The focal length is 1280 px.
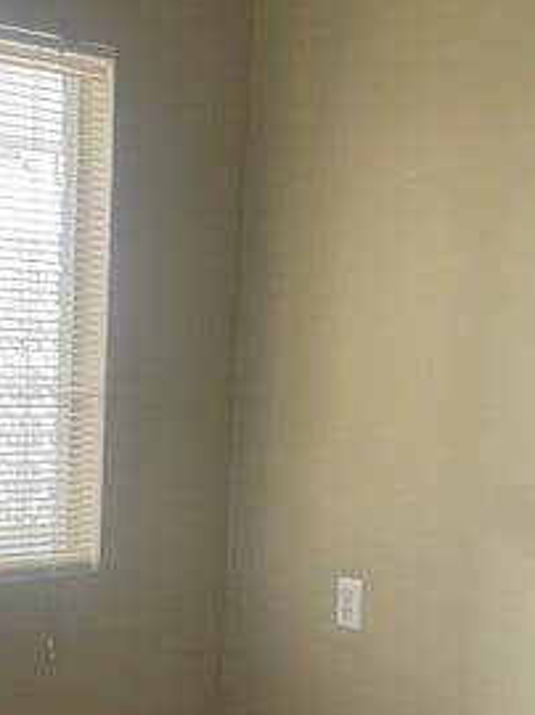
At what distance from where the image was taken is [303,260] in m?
3.12

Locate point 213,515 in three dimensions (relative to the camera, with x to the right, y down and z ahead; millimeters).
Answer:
(-138, 403, 3257)

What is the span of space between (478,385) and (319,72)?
2.84 ft

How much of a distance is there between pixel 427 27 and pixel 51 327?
41.0 inches

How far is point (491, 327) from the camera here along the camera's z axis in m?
2.73

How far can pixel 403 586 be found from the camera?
288cm

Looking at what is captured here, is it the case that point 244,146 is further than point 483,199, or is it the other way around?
point 244,146

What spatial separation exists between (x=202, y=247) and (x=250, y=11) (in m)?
0.59

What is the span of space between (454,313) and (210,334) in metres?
0.67

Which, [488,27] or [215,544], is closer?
[488,27]

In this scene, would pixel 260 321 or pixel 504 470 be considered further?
pixel 260 321

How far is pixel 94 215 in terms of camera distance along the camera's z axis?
3.00 m

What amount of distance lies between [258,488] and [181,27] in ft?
3.67

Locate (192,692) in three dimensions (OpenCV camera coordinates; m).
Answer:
(-0.19, 0.87, 3.25)

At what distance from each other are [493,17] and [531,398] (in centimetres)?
78

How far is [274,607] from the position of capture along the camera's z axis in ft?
10.4

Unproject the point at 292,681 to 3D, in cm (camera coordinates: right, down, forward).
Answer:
(6, 80, 313)

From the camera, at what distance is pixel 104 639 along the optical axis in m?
3.04

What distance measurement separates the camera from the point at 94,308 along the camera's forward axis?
9.84 ft

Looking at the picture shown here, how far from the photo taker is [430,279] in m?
2.85

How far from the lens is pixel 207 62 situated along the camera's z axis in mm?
3173
